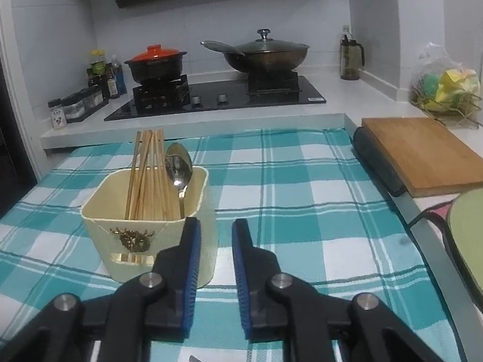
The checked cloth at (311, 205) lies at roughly 0.47 m from the camera.
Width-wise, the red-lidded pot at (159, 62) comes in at 0.20 m.
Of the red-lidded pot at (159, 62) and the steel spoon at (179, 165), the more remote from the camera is the red-lidded pot.
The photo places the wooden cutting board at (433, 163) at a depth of 0.38 m.
